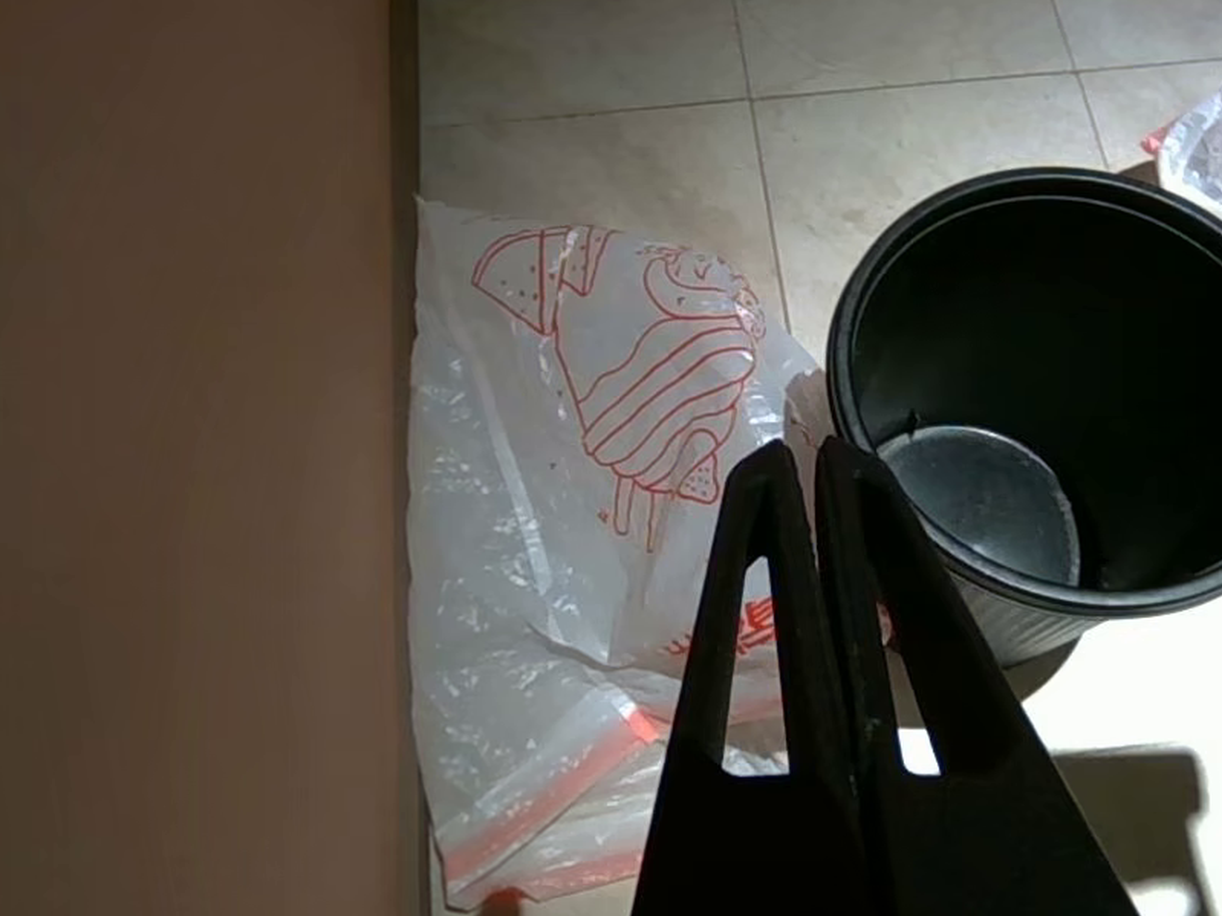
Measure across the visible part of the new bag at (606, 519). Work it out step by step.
Actual span ~ 42.1 cm
Edge pixels: (590, 887), (619, 232)
Span in the image = sqrt((619 - 590)**2 + (887 - 232)**2) = 656 px
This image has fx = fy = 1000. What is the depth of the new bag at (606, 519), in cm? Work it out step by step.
Distance from the camera = focal length * actual span / span in the image = 1000 * 42.1 / 656 = 64.2 cm
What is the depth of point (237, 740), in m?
0.358
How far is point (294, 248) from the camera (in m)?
0.498
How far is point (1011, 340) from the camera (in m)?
0.673
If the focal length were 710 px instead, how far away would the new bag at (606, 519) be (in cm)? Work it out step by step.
Distance from the camera = focal length * actual span / span in the image = 710 * 42.1 / 656 = 45.6 cm
